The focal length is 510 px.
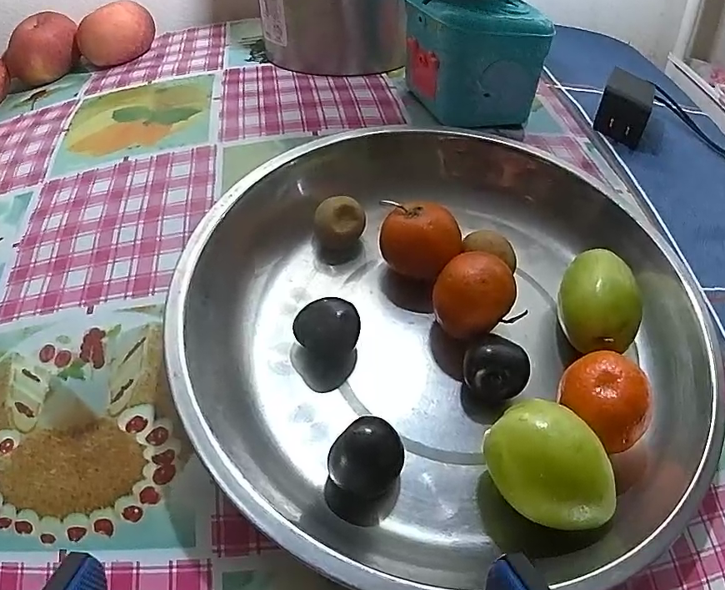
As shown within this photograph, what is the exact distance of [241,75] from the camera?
1.211 feet

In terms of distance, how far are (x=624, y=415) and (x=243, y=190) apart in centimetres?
18.0

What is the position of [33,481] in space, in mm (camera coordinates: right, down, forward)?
(-132, 69, 165)

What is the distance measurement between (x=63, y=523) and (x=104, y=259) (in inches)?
5.44

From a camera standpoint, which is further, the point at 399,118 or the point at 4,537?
the point at 399,118

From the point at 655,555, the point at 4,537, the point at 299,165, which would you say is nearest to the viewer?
the point at 655,555

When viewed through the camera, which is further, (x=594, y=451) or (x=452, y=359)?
(x=452, y=359)

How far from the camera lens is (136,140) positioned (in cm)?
31.0

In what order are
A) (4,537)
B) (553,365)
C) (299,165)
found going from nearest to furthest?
(4,537) → (553,365) → (299,165)

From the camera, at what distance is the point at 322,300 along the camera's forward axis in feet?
0.654

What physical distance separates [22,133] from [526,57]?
0.366 meters

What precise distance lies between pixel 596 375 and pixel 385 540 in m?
0.096

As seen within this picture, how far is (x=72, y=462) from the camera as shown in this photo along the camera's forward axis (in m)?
0.171

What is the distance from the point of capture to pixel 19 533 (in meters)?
0.150

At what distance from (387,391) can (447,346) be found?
34 millimetres

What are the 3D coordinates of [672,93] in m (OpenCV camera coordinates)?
(0.317, -0.225, 0.427)

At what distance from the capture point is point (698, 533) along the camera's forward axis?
15.9 centimetres

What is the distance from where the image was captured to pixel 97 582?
8.3 centimetres

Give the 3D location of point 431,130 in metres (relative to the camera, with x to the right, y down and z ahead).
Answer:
(0.037, -0.088, 0.260)

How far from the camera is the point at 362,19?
340 mm

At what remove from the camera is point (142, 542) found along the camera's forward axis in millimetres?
154

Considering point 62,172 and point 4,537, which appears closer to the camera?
point 4,537

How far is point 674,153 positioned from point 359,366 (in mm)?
321
